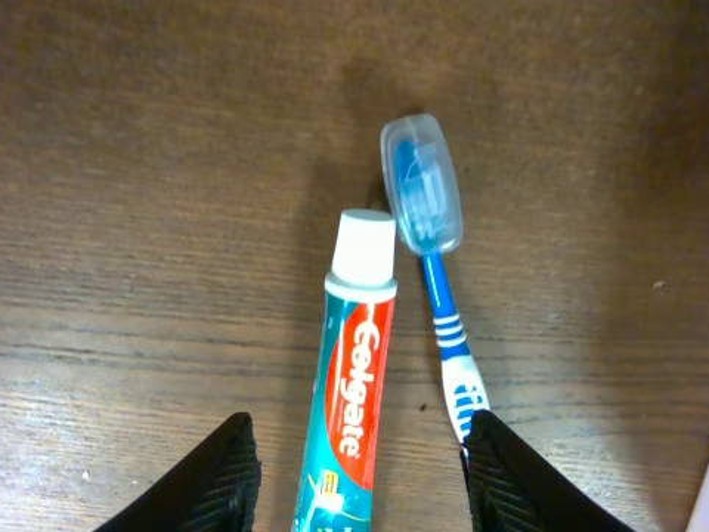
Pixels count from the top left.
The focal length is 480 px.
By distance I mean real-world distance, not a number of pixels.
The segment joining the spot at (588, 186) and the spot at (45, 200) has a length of 17.0 cm.
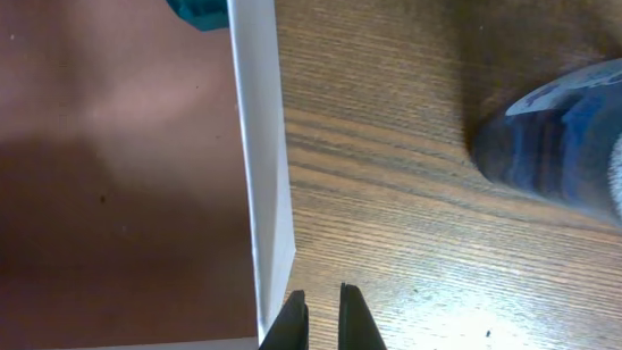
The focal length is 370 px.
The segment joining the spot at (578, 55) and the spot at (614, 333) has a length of 14.4 cm.
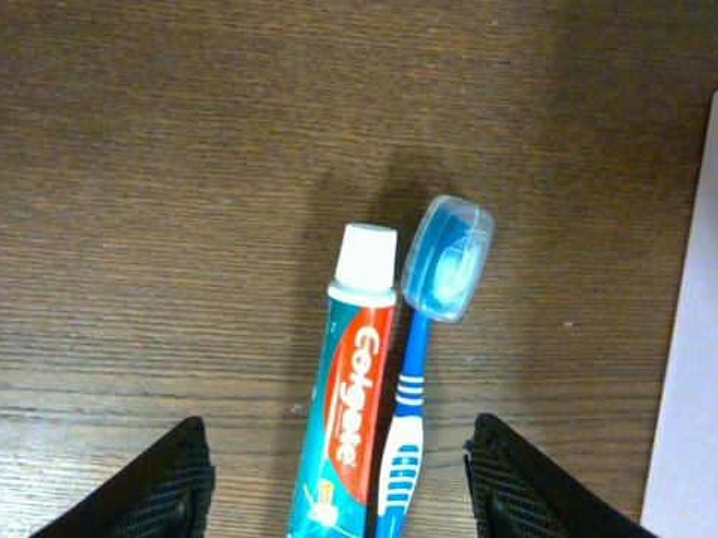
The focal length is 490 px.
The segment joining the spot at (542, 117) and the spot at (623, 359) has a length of 8.9 cm.
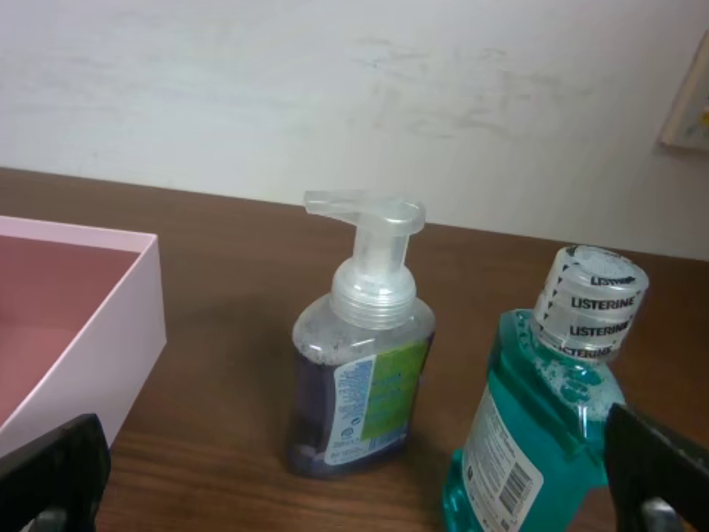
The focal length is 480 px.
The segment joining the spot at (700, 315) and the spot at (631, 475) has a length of 54.1 cm.
